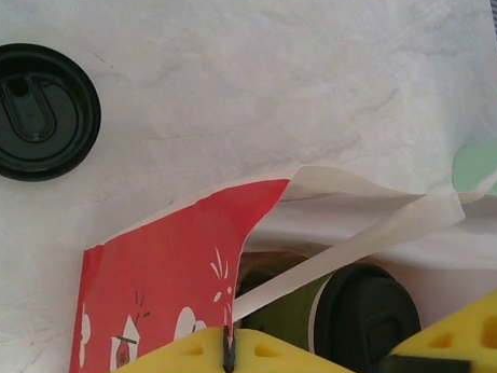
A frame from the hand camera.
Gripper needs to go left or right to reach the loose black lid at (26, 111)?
left
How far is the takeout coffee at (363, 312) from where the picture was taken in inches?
9.7 inches
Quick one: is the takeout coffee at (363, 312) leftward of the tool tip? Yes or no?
no
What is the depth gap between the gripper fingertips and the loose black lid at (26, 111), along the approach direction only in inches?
8.6 inches
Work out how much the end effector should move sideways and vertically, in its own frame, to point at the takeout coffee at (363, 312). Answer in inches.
right: 3.1 inches, down: 3.9 inches
